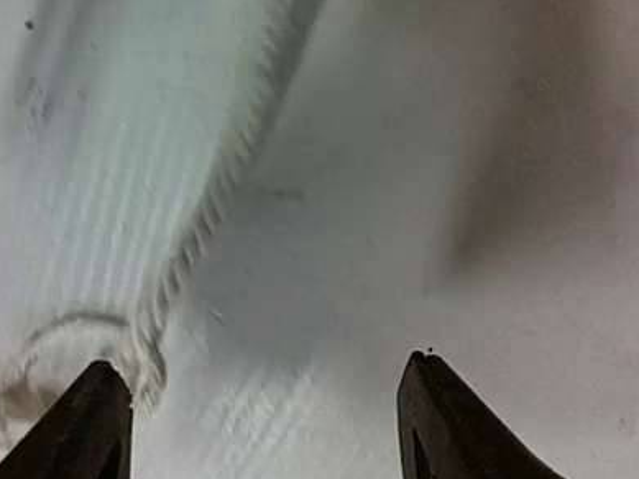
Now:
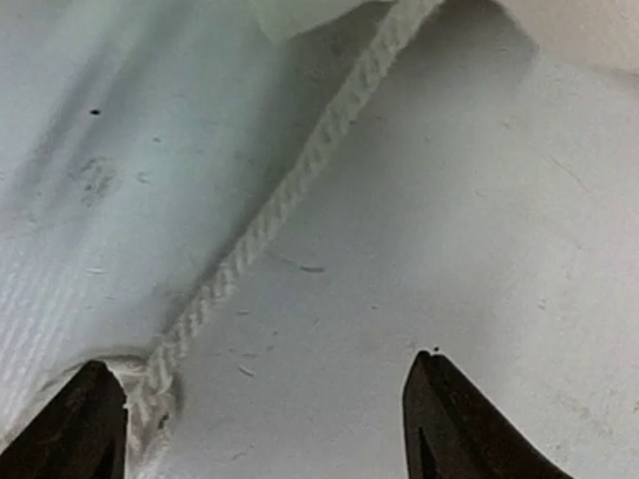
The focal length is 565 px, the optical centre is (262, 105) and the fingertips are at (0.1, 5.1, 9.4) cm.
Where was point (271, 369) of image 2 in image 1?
[247, 318]
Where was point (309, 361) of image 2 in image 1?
[292, 313]
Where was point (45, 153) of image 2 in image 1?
out of view
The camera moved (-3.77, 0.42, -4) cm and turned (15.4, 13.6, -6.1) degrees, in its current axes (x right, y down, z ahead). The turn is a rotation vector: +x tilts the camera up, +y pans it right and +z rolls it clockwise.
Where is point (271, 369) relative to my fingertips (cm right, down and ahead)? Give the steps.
In image 1: (247, 318)
Lens distortion: large, but it mostly cancels out here
Corrected for the turn = (247, 318) rotated by (-15.4, -13.6, 6.1) degrees = (58, 520)
Parallax in x = 58 - 271 = -213 px
Pixels from centre = 58 - 262 = -204 px
Depth = (focal length · move right - pixels from centre · move ahead) / parallax = (565 · (-3.77) - (-204) · (-4)) / (-213) = (-2130.05 - 816) / (-213) = -2946.05 / (-213) = 13.8 cm
Right of the camera ≈ 0.2 cm
Down from the camera ≈ 7.0 cm
From the fingertips = (right, down, depth) - fingertips = (0.2, 7.0, 13.8) - (0.1, 5.1, 9.4) = (0.1, 1.9, 4.4) cm
Between the fingers? no
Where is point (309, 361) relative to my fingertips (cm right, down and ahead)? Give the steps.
In image 1: (292, 313)
Lens distortion: large, but it mostly cancels out here
Corrected for the turn = (292, 313) rotated by (-15.4, -13.6, 6.1) degrees = (114, 512)
Parallax in x = 114 - 309 = -195 px
Pixels from centre = 114 - 262 = -148 px
Depth = (focal length · move right - pixels from centre · move ahead) / parallax = (565 · (-3.77) - (-148) · (-4)) / (-195) = (-2130.05 - 592) / (-195) = -2722.05 / (-195) = 14.0 cm
Right of the camera ≈ 1.2 cm
Down from the camera ≈ 6.8 cm
From the fingertips = (right, down, depth) - fingertips = (1.2, 6.8, 14.0) - (0.1, 5.1, 9.4) = (1.1, 1.7, 4.6) cm
Between the fingers? no
